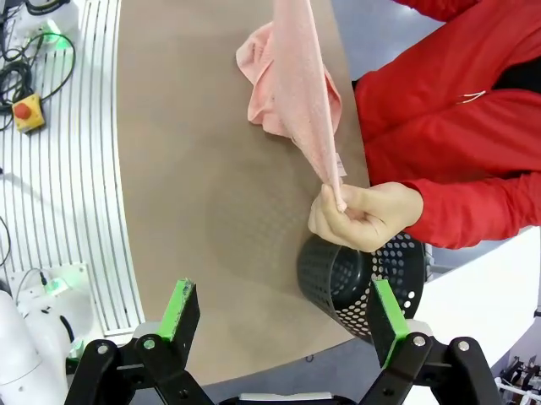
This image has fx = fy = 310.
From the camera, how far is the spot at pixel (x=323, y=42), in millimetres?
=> 758 mm
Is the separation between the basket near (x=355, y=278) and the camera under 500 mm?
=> nope
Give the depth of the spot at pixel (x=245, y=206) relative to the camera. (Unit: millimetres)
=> 663 mm
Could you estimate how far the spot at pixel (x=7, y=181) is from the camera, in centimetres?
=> 59.2 cm
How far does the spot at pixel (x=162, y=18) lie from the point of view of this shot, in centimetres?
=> 60.7 cm
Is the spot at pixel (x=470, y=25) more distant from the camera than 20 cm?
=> yep
